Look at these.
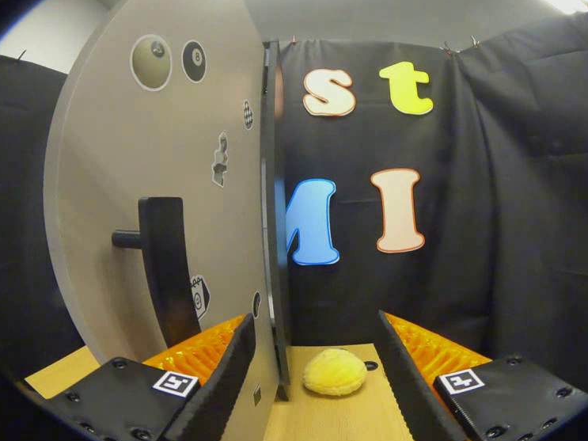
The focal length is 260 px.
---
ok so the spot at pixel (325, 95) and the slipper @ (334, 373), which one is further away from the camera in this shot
the spot at pixel (325, 95)

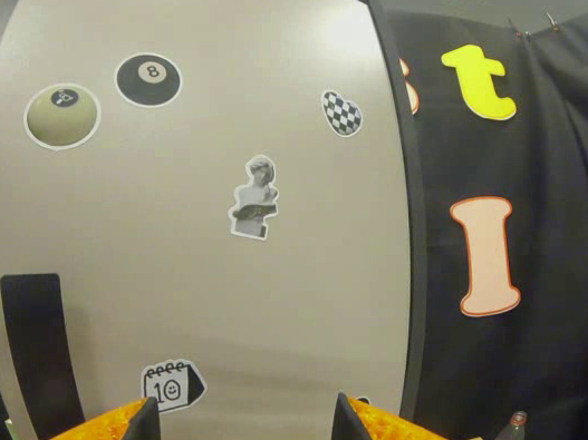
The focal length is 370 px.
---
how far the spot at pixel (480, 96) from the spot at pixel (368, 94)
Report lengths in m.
0.672 m

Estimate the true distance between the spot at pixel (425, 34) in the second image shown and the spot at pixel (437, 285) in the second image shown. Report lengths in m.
0.749 m

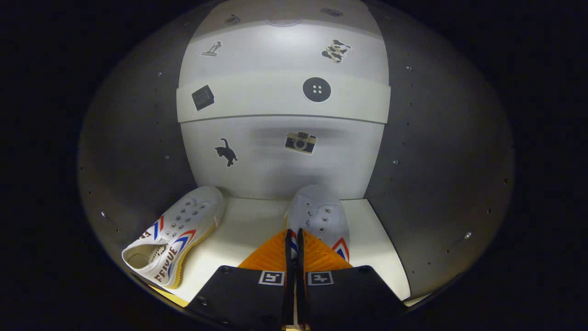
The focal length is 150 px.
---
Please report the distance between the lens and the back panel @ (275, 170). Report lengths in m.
0.242 m

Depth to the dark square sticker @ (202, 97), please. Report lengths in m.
0.170 m

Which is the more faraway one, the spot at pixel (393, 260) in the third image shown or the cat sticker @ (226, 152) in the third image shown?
the cat sticker @ (226, 152) in the third image shown

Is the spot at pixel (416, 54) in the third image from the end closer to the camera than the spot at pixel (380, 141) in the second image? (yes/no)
no

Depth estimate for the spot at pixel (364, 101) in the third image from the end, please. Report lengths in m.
0.784 m

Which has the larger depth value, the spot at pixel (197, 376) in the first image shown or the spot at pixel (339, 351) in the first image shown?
the spot at pixel (339, 351) in the first image shown

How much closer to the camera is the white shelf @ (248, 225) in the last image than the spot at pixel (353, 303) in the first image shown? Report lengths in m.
0.618 m

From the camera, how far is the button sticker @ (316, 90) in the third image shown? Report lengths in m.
0.177 m

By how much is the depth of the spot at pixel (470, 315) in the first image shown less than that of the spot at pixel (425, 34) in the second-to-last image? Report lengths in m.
0.110 m

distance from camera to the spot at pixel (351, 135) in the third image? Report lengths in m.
0.212 m

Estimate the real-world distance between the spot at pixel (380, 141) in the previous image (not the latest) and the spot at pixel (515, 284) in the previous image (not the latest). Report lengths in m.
0.655 m

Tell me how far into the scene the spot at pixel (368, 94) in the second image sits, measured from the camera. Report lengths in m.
0.335 m

